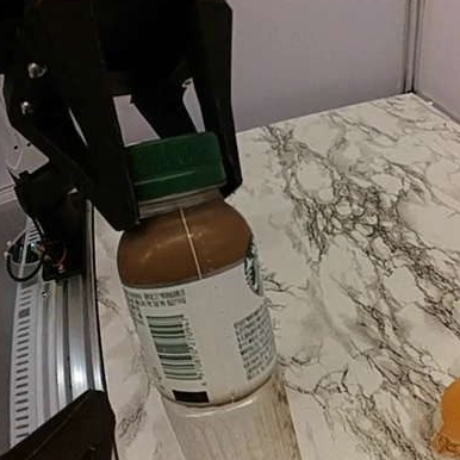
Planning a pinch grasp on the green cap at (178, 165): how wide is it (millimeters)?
Looks like 18 millimeters.

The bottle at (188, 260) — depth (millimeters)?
Depth: 126 millimeters.

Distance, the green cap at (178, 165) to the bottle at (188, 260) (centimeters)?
Around 3.0 centimeters.

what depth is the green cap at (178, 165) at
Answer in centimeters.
It's about 12.7 centimeters away.

